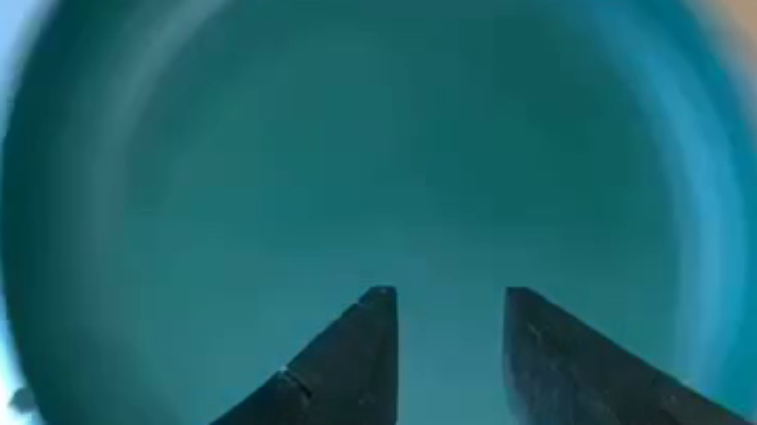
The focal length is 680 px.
Figure out the distance from the fingertips to the teal plate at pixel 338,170. Answer in centimetres. Format: JSON
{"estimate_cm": 9.6}
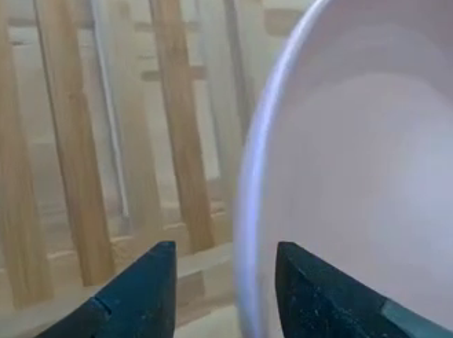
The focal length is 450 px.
Figure out the distance from the fingertips to the plate at pixel 413,172. Answer in centimetres. Format: JSON
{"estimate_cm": 10.9}
